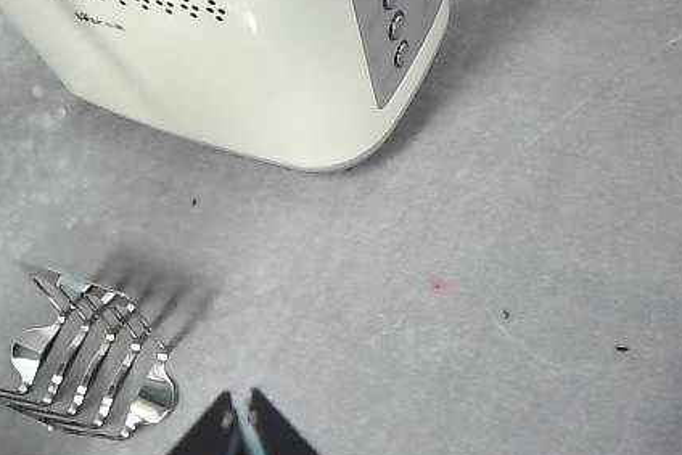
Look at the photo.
Distance from the jaw tips to the rack at <90, 362> along the approach axis? Reply in plain English.

Around 0.272 metres to go.

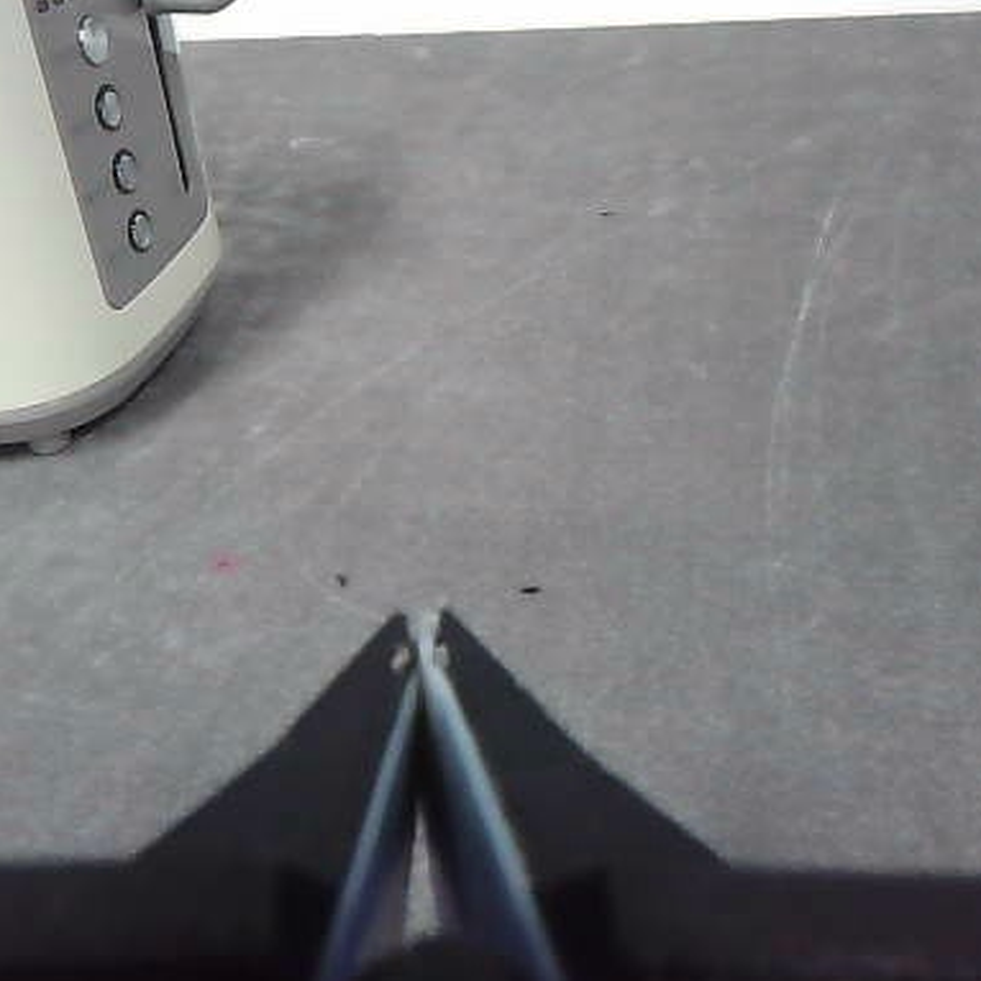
Distance from the jaw tips to the button along the approach axis? Reply in plain English.

Around 0.261 metres to go.

